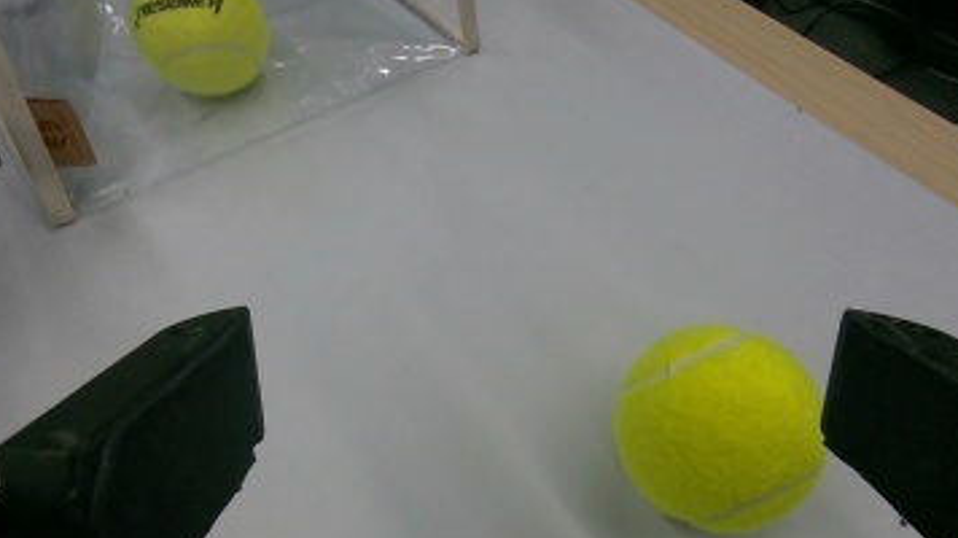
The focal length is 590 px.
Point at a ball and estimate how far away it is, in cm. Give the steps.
Pixel: (719, 426)
Edges: (719, 326), (719, 533)
Apparent span = 533 - 326 = 207 px
Real span ≈ 6.3 cm
Distance = focal length · real span / apparent span = 590 · 6.3 / 207 = 18.0 cm
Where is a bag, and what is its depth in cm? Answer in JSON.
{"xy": [256, 92], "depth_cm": 33.6}
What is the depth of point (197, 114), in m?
0.325
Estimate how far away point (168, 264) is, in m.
0.269
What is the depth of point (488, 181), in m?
0.302
